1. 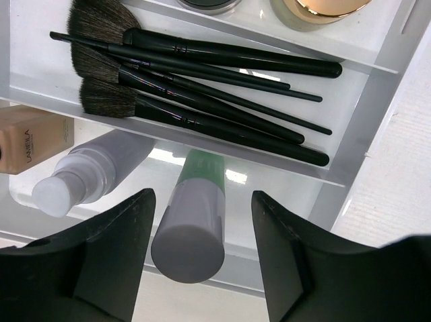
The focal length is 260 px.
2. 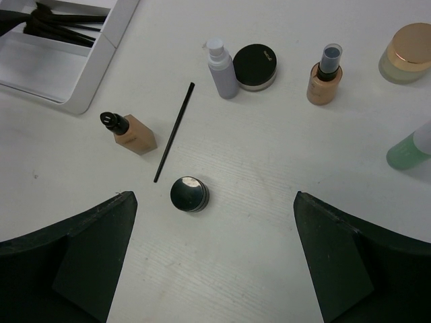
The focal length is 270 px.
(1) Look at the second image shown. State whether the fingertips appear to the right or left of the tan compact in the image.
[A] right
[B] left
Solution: B
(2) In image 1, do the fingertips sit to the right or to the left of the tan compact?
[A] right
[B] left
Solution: B
